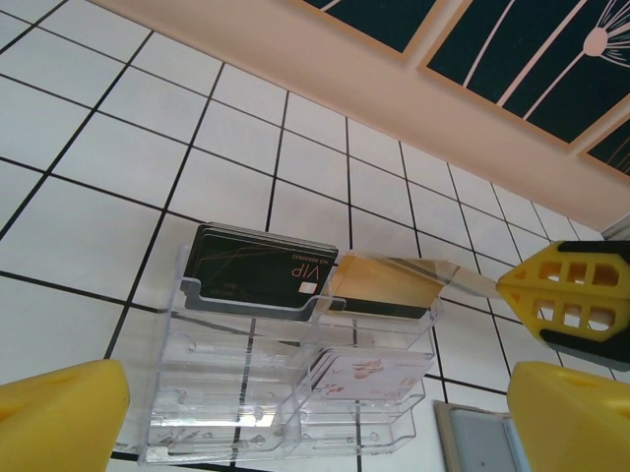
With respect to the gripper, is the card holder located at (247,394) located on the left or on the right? Looks like left.
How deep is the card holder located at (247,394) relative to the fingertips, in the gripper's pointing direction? 140 mm from the fingertips.
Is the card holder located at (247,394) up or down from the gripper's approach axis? The gripper should go down.
